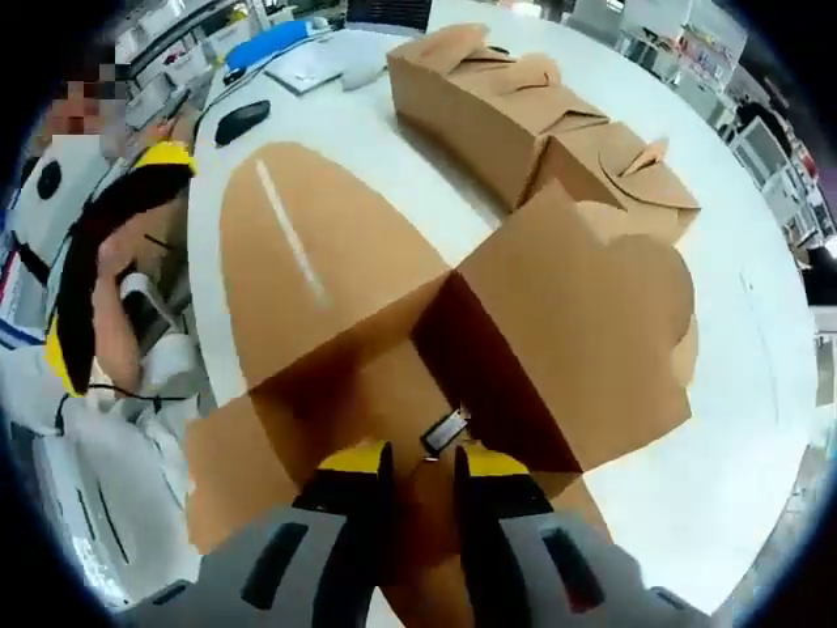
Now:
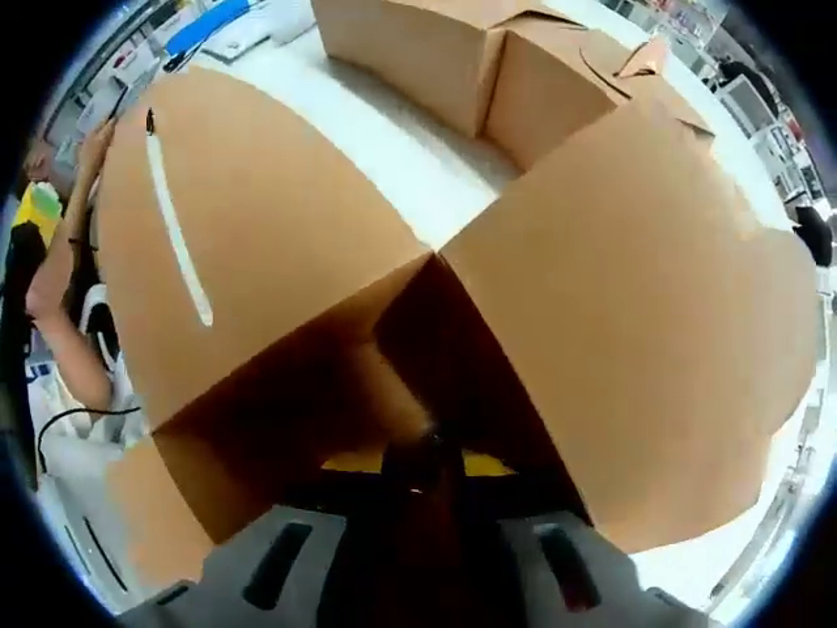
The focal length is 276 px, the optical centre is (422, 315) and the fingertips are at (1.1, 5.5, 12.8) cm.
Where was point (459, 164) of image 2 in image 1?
[496, 223]
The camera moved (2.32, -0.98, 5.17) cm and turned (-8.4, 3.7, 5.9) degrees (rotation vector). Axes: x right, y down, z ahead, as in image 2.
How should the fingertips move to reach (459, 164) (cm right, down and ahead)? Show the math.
In image 1: (496, 223)
Lens distortion: too large to triangulate
Estimated depth ≈ 14.2 cm
Right of the camera ≈ 2.2 cm
Down from the camera ≈ -8.8 cm
Offset = (right, down, depth) - fingertips = (2.2, -8.8, 14.2) - (1.1, 5.5, 12.8) = (1.1, -14.3, 1.4) cm
Between the fingers? no
